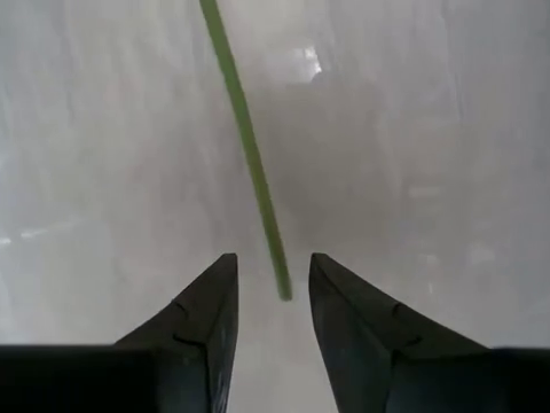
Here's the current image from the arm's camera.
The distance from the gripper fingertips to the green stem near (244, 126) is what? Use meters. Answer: 0.047 metres.
